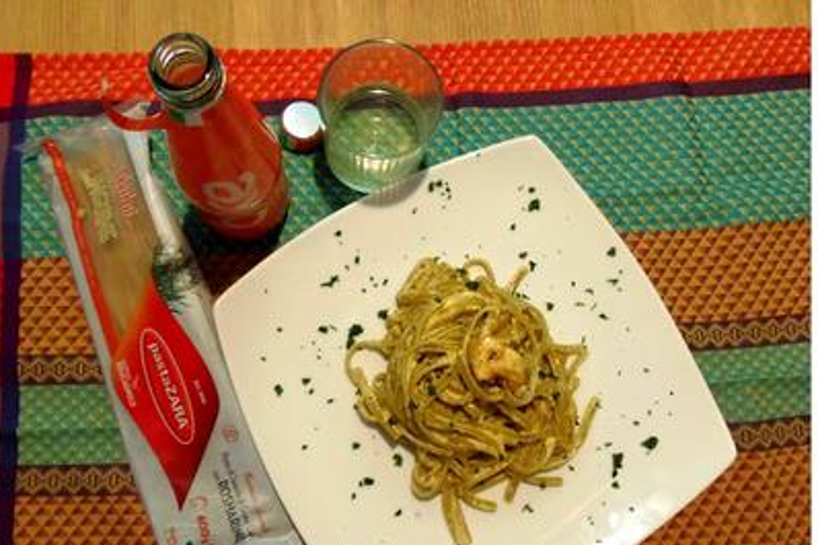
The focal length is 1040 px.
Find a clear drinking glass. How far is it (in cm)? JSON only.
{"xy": [379, 112], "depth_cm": 55.8}
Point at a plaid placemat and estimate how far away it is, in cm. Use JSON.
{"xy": [617, 140], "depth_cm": 57.5}
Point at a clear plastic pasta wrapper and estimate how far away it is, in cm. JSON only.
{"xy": [167, 373], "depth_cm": 54.0}
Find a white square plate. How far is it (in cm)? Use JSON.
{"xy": [350, 451], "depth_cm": 52.9}
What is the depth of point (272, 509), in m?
0.534
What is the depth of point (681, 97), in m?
0.580
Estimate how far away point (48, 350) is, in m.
0.550
